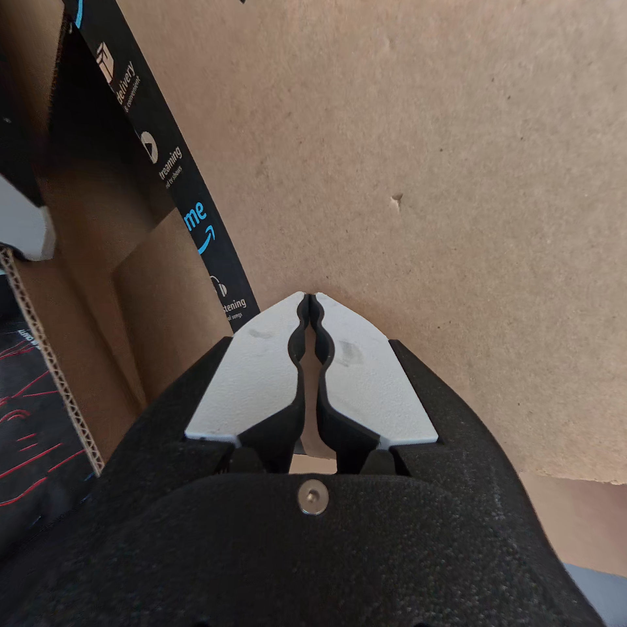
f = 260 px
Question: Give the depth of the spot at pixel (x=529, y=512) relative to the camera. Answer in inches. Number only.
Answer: 2.0

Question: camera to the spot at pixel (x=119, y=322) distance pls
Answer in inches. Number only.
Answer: 10.0

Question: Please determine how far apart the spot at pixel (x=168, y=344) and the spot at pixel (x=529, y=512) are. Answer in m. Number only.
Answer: 0.247

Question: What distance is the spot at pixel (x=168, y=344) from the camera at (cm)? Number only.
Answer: 23.1

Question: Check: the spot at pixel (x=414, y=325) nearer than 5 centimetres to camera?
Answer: No.

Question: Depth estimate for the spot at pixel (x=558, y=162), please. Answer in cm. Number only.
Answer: 7.9

